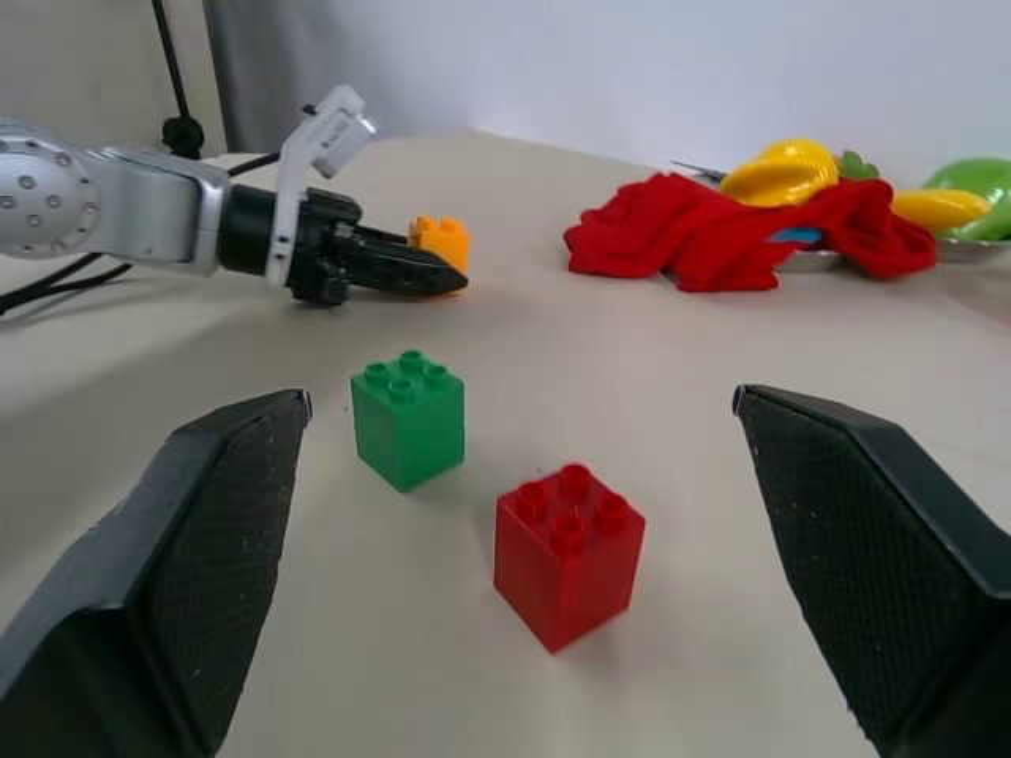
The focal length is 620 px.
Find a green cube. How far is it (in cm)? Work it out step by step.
Location: (411, 417)
Edge pixels: (404, 353), (415, 487)
Span in pixels = √((415 - 404)² + (487 - 353)²) = 134 px
True span ≈ 5.2 cm
Distance from the camera = focal length · true span / span in pixels = 620 · 5.2 / 134 = 24.1 cm
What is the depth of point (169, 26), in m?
1.097
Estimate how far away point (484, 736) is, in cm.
15.5
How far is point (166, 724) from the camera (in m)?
0.060
